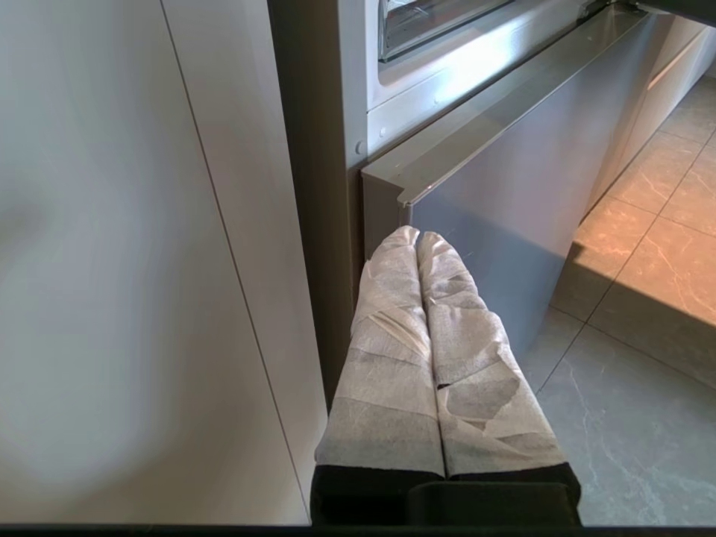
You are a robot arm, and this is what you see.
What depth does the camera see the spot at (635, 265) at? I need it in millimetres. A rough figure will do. Estimated at 1476 millimeters.
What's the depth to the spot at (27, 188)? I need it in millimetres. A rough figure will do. Approximately 238 millimeters.
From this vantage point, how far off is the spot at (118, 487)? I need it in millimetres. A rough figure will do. Estimated at 387 millimeters.
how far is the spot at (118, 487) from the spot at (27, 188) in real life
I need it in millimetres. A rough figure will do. Roughly 261 millimeters.
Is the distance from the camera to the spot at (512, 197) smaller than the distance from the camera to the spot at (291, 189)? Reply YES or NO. NO.
